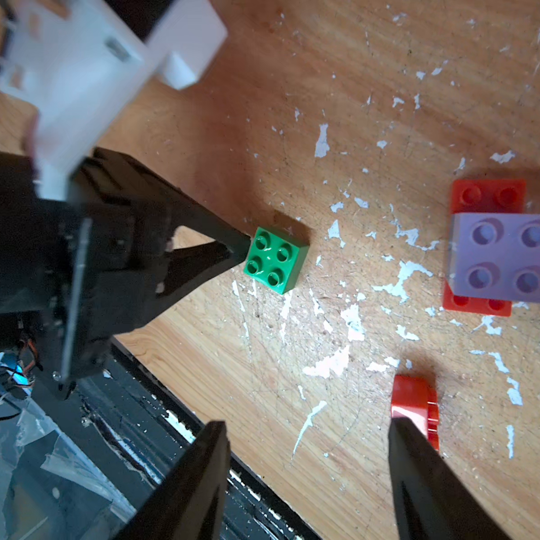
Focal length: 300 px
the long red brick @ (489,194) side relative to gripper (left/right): right
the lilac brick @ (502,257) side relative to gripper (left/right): right
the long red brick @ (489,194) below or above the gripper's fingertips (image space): above
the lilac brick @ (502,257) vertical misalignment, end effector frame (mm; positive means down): -38
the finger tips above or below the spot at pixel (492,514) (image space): above
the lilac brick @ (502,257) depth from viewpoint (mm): 116
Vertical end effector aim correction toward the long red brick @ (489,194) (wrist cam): up
